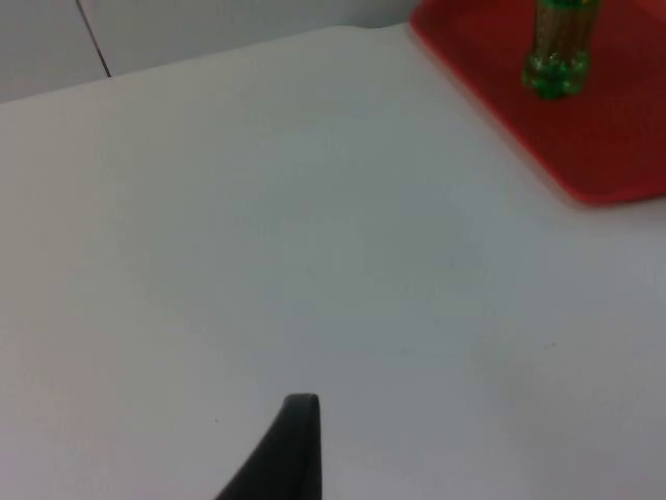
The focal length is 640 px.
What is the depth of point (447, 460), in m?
0.41
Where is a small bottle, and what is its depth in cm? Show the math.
Position in the image: (556, 47)
Opposite edges: (532, 42), (589, 53)
Size in the image = √((589 - 532)² + (53 - 42)²) = 58 px
True size ≈ 5.4 cm
Distance = focal length · true size / size in the image = 640 · 5.4 / 58 = 59.6 cm
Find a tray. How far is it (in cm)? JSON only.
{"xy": [613, 136], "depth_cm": 58.1}
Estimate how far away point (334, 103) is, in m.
0.66
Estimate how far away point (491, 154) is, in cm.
58.6
